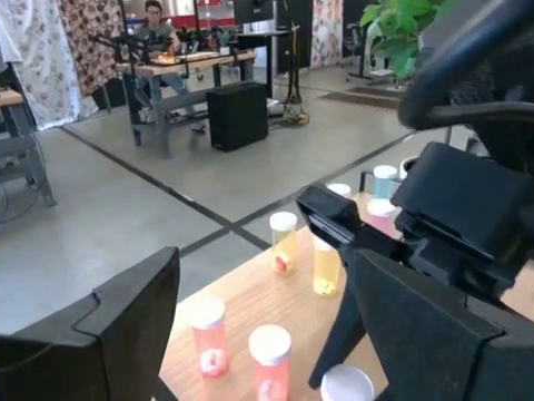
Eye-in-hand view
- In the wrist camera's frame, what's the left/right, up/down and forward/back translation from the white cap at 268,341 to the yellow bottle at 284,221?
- 0.026 m right, then 0.070 m up, then 0.133 m forward
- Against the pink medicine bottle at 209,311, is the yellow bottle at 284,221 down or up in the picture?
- Up
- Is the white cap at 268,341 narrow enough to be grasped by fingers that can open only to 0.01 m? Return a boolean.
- False
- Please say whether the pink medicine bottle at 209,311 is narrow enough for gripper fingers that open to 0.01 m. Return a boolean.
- False
